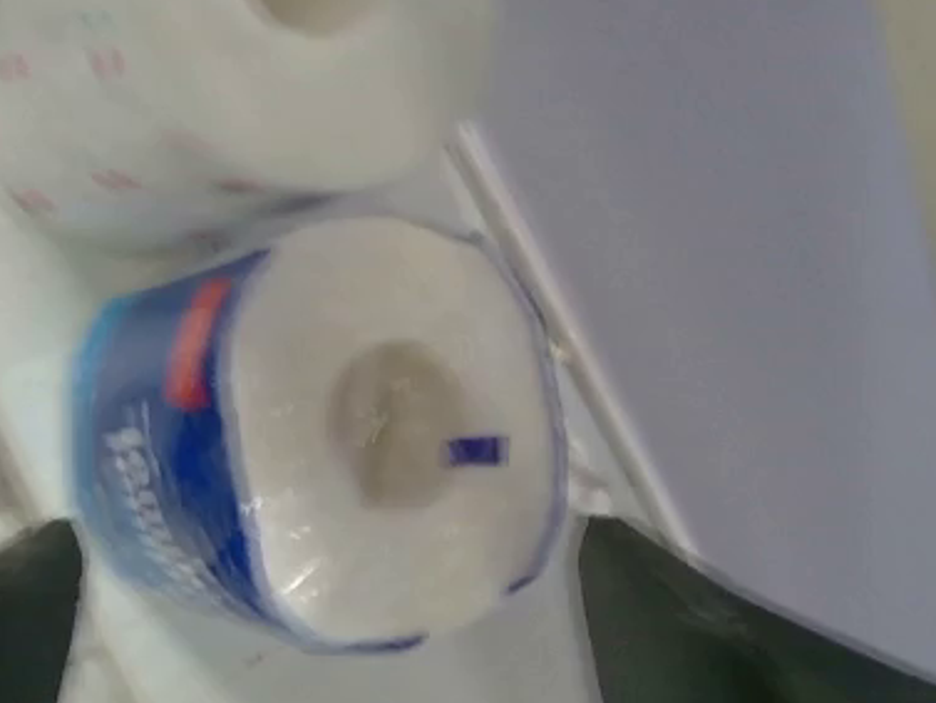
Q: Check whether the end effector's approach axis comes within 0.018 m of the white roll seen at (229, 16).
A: no
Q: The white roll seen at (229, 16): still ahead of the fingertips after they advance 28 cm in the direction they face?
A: no
